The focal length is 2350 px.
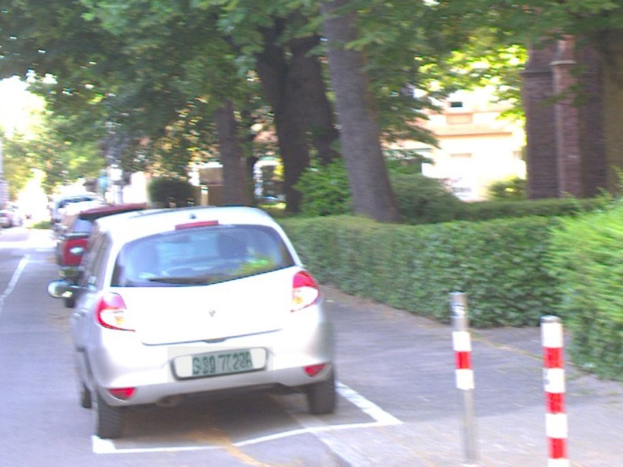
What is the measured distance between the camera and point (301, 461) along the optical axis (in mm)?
14017

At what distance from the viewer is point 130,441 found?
51.7 feet

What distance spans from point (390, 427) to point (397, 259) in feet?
46.6

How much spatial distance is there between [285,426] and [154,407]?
930mm

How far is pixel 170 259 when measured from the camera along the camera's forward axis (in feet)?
52.5

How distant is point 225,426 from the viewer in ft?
54.3

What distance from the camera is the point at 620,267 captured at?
16.3 m

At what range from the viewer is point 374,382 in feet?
60.3

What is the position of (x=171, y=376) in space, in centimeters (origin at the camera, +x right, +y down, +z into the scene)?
(-93, 94, 1560)

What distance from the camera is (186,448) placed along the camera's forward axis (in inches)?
599

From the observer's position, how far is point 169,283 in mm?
15847

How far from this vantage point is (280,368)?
51.2 feet

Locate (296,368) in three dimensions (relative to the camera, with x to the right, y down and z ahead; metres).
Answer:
(-0.10, 0.89, 15.68)

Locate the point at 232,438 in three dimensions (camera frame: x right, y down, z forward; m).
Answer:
(-0.53, 1.36, 15.76)

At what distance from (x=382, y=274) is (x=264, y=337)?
591 inches
